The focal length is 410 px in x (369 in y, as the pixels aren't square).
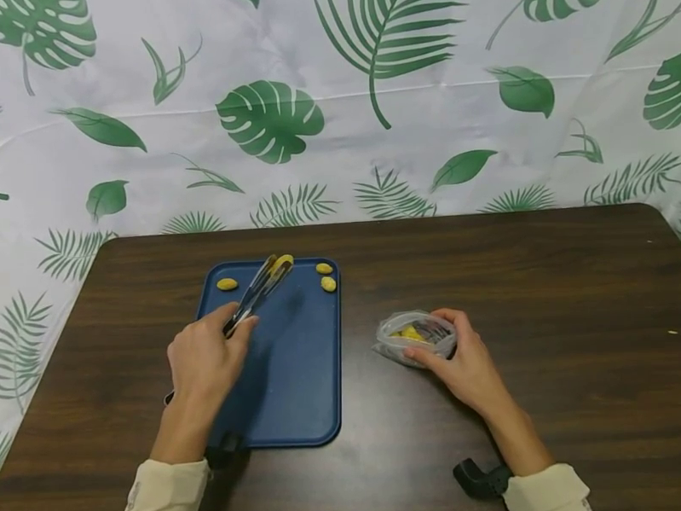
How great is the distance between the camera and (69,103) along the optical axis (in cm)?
54.7

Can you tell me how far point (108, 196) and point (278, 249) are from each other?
299mm

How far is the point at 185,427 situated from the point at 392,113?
498 millimetres

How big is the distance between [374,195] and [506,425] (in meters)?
0.426

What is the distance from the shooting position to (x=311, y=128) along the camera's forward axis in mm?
586

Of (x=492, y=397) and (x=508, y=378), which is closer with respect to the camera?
(x=492, y=397)

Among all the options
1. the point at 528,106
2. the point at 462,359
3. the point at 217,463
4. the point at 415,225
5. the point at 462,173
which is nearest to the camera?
the point at 217,463

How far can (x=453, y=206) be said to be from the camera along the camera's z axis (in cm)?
73.1

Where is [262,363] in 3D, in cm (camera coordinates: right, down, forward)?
(-11.1, 17.1, 59.2)

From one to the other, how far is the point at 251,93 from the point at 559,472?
0.607 m

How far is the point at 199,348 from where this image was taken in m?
0.449

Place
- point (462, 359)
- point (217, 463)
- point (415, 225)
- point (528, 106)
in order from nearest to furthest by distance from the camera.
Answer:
1. point (217, 463)
2. point (462, 359)
3. point (528, 106)
4. point (415, 225)

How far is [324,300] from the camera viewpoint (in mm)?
641

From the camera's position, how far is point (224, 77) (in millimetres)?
518

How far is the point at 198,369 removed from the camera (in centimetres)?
44.4

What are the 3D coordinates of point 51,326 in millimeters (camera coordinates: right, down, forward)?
(-460, 125, 663)

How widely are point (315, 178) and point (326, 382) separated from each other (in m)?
0.350

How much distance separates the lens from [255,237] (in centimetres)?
76.7

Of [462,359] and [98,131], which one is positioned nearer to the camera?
[462,359]

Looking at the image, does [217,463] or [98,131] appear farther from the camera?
[98,131]

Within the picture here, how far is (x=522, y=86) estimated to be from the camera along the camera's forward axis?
0.538 metres

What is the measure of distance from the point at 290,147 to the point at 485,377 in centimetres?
44.1

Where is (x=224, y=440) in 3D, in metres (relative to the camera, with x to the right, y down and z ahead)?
(-0.134, 0.237, 0.483)
